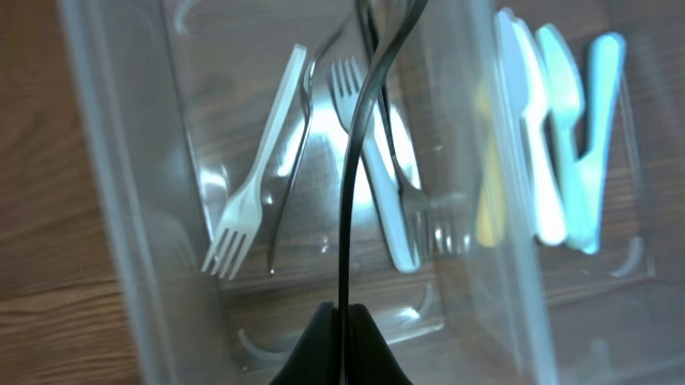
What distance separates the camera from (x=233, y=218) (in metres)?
0.250

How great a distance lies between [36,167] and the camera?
0.235 metres

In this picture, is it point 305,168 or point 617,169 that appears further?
point 617,169

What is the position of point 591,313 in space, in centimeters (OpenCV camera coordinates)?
(20.5, 9.9, 28.4)

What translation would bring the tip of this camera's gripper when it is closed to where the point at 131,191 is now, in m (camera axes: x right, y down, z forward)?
(-0.099, -0.035, 0.067)

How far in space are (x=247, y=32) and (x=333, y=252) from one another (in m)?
0.173

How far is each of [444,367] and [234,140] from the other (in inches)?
9.26

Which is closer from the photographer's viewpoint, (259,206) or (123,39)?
(123,39)

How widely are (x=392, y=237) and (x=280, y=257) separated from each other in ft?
0.277

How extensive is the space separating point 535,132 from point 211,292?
0.273 m

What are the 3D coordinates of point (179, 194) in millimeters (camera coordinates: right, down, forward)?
(-114, 0, 240)

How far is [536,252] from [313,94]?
8.50 inches

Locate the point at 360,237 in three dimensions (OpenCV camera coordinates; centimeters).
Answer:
(1.2, 3.3, 26.1)

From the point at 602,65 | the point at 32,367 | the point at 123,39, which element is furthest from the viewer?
the point at 602,65

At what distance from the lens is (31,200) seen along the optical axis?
0.769ft

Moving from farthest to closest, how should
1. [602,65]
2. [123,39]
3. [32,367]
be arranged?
[602,65]
[32,367]
[123,39]

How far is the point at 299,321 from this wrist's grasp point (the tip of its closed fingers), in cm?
17.5

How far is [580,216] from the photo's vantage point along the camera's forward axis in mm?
271

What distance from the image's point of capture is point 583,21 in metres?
0.278

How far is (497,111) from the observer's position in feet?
0.881

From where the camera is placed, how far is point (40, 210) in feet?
0.771

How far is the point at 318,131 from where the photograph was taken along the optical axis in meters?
0.258

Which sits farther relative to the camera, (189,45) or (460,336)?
(460,336)

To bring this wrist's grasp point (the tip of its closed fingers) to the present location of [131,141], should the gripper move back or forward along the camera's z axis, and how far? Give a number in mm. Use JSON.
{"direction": "forward", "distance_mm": 77}

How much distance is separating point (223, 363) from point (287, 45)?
23.6 centimetres

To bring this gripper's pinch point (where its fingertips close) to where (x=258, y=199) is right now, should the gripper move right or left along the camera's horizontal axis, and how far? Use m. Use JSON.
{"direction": "left", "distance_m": 0.061}

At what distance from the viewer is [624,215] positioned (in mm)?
287
